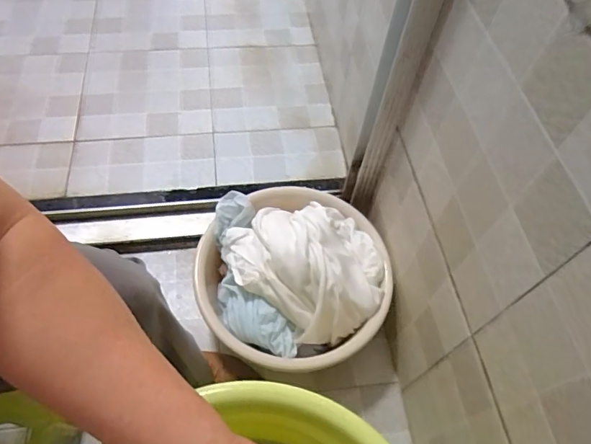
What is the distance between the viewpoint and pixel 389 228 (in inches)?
29.21

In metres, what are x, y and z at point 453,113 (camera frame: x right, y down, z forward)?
(0.182, -0.125, 0.521)

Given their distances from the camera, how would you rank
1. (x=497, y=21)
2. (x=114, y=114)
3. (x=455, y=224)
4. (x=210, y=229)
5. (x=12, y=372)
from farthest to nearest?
(x=114, y=114)
(x=210, y=229)
(x=455, y=224)
(x=497, y=21)
(x=12, y=372)

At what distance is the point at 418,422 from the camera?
2.250 feet

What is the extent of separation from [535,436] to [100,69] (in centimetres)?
109.9

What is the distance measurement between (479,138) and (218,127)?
652mm

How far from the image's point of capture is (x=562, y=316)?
36.7 cm

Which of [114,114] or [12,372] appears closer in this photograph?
[12,372]

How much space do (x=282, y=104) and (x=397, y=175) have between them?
0.457 metres

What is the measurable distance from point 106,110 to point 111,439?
879 mm

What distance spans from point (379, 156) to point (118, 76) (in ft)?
2.273

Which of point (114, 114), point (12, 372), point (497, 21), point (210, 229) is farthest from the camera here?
point (114, 114)

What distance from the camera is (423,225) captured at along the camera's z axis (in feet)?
2.069

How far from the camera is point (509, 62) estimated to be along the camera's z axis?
1.348ft

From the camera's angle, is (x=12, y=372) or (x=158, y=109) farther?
(x=158, y=109)

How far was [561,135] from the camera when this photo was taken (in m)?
0.349

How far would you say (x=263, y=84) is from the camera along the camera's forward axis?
1.084 metres

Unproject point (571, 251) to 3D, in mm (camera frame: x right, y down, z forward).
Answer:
(213, 23, 352)

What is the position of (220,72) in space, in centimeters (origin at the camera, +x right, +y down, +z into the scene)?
(-18.5, -36.9, 109.2)

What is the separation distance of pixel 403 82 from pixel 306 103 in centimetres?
48.6

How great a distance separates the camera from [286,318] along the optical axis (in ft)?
2.273

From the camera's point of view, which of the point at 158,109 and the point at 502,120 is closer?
the point at 502,120

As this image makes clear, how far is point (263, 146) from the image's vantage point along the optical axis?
0.984 m
